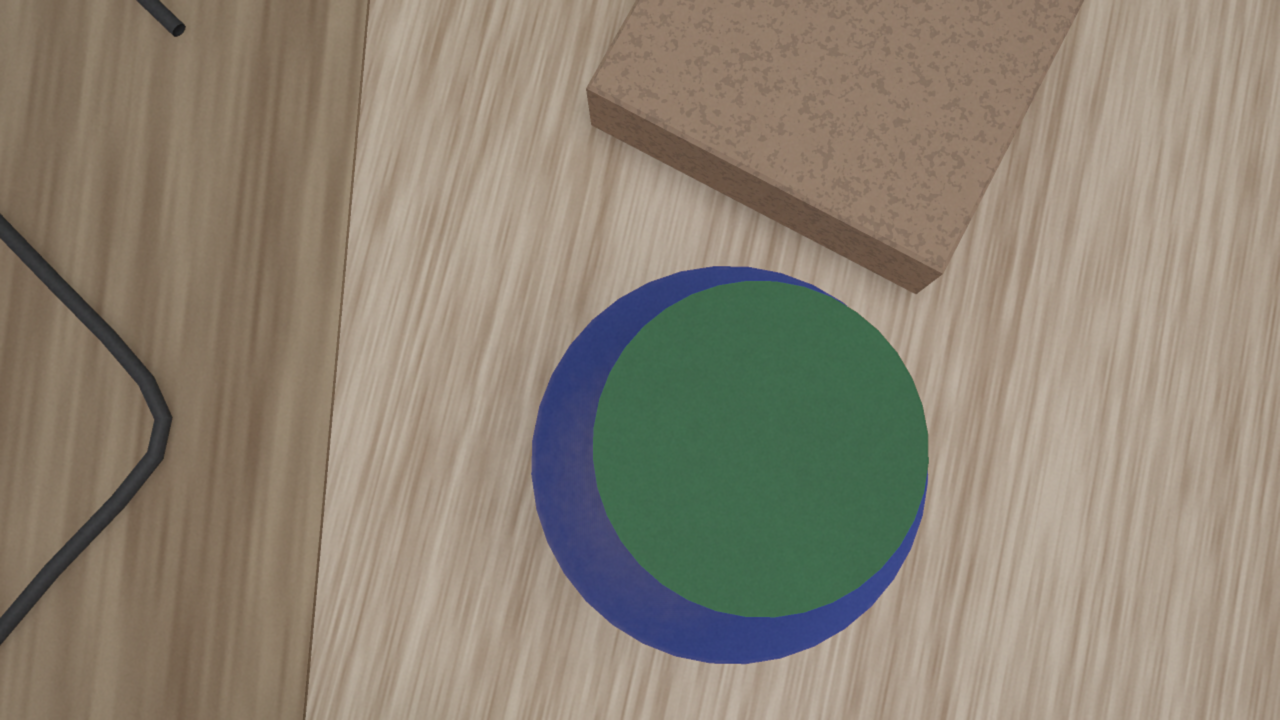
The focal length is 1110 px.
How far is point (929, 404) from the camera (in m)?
0.220
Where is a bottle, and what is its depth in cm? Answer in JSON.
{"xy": [730, 464], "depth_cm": 9.9}
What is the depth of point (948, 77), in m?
0.205
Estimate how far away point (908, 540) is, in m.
0.131
